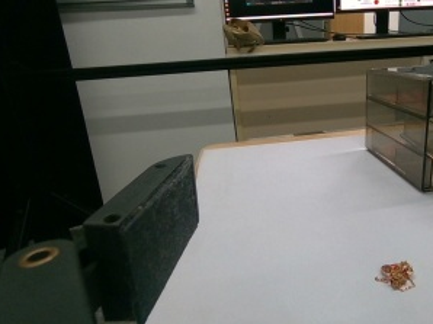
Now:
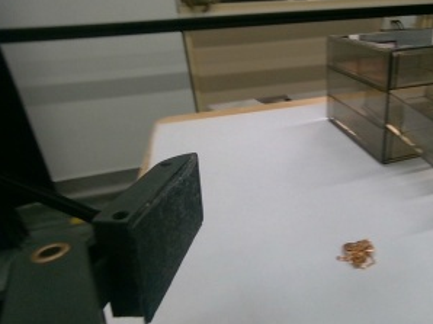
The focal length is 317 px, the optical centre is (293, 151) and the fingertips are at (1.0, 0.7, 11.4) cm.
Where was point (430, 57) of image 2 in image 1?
out of view
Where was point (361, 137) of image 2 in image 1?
[400, 166]
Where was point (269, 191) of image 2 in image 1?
[306, 213]
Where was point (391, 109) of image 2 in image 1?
[431, 137]
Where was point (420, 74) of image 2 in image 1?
out of view
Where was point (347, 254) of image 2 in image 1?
[386, 275]
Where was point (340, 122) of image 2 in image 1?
[379, 153]
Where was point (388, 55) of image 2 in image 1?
[427, 84]
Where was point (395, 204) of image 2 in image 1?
out of view
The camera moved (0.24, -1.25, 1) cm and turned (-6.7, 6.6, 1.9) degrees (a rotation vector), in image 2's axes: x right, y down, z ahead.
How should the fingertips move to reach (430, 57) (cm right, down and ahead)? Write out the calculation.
Same point in image 1: out of view, so can't triangulate
Depth by eye ≈ 26.7 cm
Right of the camera = (x − centre x) × depth ÷ focal length = (430 − 293) × 26.7 ÷ 317 = 11.5 cm
Down from the camera = (y − centre y) × depth ÷ focal length = (57 − 151) × 26.7 ÷ 317 = -7.9 cm
Offset = (right, down, depth) − fingertips = (11.5, -7.9, 26.7) − (1.0, 0.7, 11.4) = (10.5, -8.6, 15.3) cm
Between the fingers? no
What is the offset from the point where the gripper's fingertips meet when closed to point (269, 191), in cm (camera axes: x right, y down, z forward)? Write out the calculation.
Same point in image 1: (306, 213)
Lens distortion: small
Corrected for the turn = (306, 213) rotated by (6.7, -6.6, -1.9) degrees = (271, 175)
Shift in y = 175 − 191 = -16 px
Pixels from centre = 175 − 151 = 24 px
Depth = (focal length × move down − pixels from centre × move ahead) ÷ shift = (317 × (-1.25) − 24 × 1) ÷ (-16) = (-396.25 − 24) ÷ (-16) = -420.25 ÷ (-16) = 26.3 cm
Right of the camera = (x − centre x) × depth ÷ focal length = (269 − 293) × 26.3 ÷ 317 = -2.0 cm
Down from the camera = (y − centre y) × depth ÷ focal length = (191 − 151) × 26.3 ÷ 317 = 3.3 cm
Offset = (right, down, depth) − fingertips = (-2.0, 3.3, 26.3) − (1.0, 0.7, 11.4) = (-3.0, 2.6, 14.9) cm
Between the fingers? no
